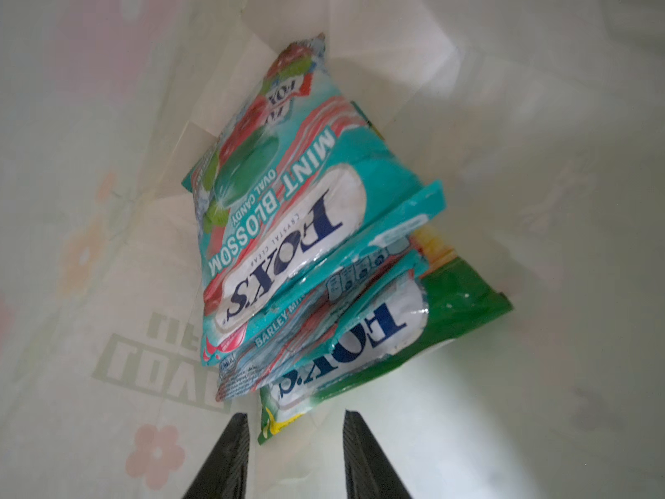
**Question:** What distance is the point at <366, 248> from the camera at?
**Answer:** 11.2 cm

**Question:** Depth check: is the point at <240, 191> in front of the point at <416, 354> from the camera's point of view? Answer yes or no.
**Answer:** no

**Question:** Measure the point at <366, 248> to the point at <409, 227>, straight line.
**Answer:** 1.7 cm

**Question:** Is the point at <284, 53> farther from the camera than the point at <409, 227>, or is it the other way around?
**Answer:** the point at <284, 53>

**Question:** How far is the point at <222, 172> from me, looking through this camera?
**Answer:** 16.8 cm

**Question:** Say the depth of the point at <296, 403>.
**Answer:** 13.8 cm

